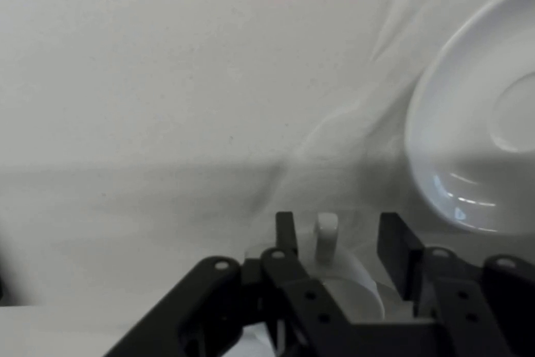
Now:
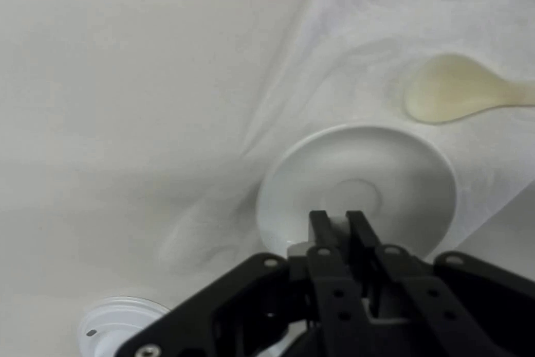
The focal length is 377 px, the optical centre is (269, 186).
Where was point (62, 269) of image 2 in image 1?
[133, 252]
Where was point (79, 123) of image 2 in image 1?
[154, 37]
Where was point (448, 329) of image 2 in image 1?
on the gripper
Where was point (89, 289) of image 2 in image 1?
[166, 276]
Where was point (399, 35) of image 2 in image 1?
out of view
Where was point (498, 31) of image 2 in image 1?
out of view
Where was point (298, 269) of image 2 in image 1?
on the gripper
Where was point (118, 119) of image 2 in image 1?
[208, 23]
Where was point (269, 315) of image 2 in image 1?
on the gripper
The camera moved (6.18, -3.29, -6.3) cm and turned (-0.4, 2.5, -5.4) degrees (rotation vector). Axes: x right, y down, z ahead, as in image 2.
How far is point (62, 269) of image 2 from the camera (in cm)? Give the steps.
Match in image 1: (133, 252)
Lens distortion: small
Corrected for the turn = (133, 252) rotated by (0.4, -2.5, 5.4) degrees = (109, 236)
Disparity in x = 109 - 62 = 47 px
Pixels from centre = 109 - 269 = -160 px
Depth = (focal length * move right - pixels from centre * move ahead) / disparity = (377 * 6.18 - (-160) * (-6.3)) / 47 = (2329.86 - 1008) / 47 = 1321.86 / 47 = 28.1 cm
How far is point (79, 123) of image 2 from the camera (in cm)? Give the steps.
Match in image 1: (154, 37)
Lens distortion: small
Corrected for the turn = (154, 37) rotated by (0.4, -2.5, 5.4) degrees = (150, 21)
Disparity in y = 21 - 123 = -102 px
Pixels from centre = 21 - 186 = -165 px
Depth = (focal length * move down - pixels from centre * move ahead) / disparity = (377 * (-3.29) - (-165) * (-6.3)) / (-102) = (-1240.33 - 1039.5) / (-102) = -2279.83 / (-102) = 22.4 cm
